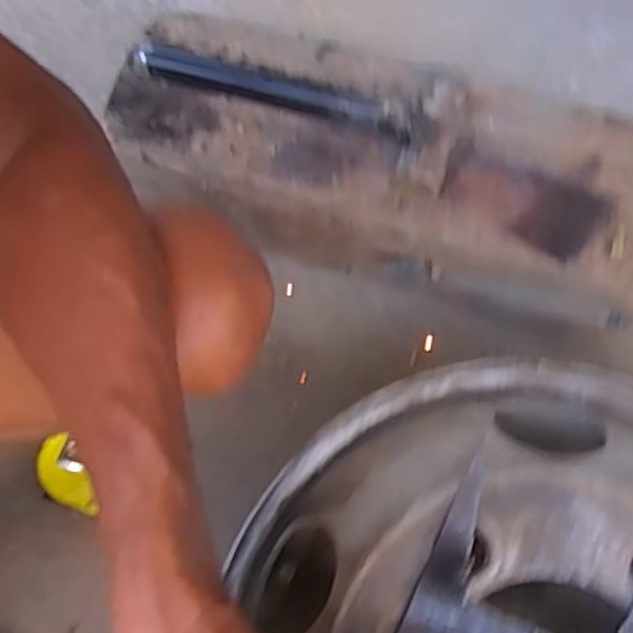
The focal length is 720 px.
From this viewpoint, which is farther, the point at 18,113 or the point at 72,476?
the point at 72,476

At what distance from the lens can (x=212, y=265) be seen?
38.6cm

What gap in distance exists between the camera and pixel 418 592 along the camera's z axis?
0.440 meters

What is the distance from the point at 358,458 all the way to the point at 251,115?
0.303 meters

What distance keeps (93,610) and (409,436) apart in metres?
0.341

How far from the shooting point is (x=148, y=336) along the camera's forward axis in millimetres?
309

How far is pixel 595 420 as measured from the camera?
0.508 meters

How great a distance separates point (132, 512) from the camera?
0.933 ft

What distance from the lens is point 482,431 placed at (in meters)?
0.486

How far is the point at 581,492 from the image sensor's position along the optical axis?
459mm

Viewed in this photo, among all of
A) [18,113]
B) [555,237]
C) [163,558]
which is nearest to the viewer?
[163,558]

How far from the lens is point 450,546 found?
446 millimetres

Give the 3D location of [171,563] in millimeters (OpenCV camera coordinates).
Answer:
(-58, 98, 284)

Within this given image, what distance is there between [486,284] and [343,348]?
15.4 centimetres

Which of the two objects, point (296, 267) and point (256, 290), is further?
point (296, 267)

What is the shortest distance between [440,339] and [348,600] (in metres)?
0.324

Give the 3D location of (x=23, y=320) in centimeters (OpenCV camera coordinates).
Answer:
(-13.3, 0.2, 32.5)

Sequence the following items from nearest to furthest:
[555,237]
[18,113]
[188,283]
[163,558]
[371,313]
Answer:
[163,558] → [18,113] → [188,283] → [555,237] → [371,313]

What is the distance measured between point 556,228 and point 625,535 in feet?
0.787

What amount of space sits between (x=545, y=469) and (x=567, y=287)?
0.180m

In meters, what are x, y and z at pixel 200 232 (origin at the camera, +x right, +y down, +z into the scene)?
(-0.064, -0.046, 0.393)

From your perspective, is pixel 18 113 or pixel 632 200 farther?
pixel 632 200

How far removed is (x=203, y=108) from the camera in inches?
24.20
